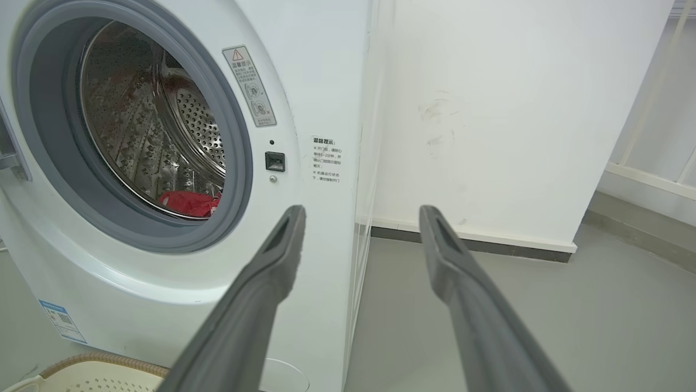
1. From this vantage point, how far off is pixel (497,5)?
about 694 millimetres
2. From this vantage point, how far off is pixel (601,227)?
about 1129 millimetres
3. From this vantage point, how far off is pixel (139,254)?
about 451 millimetres
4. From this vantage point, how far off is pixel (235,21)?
about 275 millimetres
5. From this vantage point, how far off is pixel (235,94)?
about 309 millimetres
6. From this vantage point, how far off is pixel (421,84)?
about 812 millimetres
